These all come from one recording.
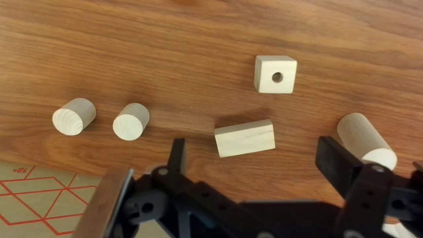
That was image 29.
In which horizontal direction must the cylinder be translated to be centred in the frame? right
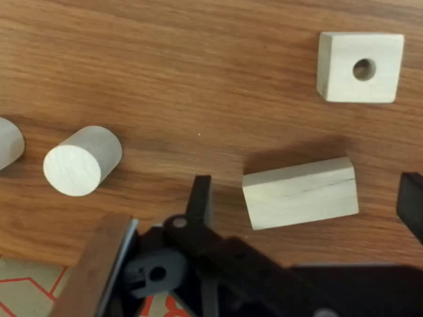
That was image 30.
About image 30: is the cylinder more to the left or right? left
